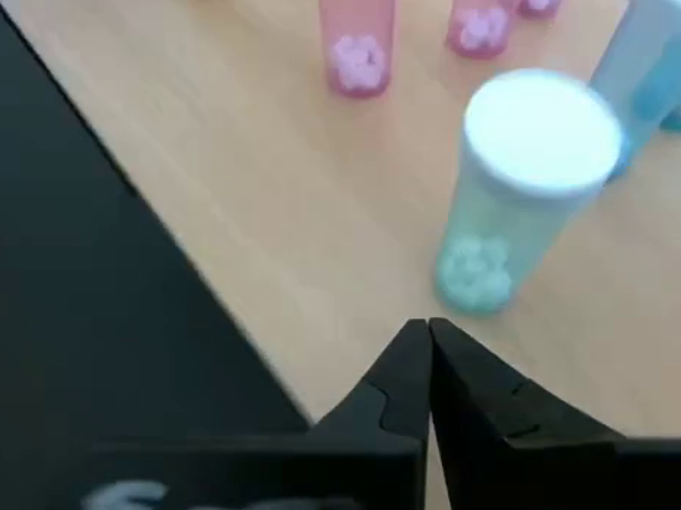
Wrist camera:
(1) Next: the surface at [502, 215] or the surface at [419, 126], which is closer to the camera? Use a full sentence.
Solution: Between the surface at [419, 126] and the surface at [502, 215], the nearer to the camera turns out to be the surface at [502, 215].
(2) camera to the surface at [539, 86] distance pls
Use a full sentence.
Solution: The camera sees the surface at [539, 86] at a depth of 8.1 centimetres.
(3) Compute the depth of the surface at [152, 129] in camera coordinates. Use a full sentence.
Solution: In camera coordinates, the surface at [152, 129] has a depth of 16.1 centimetres.
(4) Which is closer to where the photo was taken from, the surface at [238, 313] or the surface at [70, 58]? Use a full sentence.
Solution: When the surface at [238, 313] and the surface at [70, 58] are compared by distance to the camera, the closer is the surface at [238, 313].
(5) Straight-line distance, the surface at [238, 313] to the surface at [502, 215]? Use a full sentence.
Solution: Between the surface at [238, 313] and the surface at [502, 215], the distance is 7.7 centimetres.
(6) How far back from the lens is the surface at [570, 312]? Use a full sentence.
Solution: The range from the camera to the surface at [570, 312] is 12.5 centimetres.
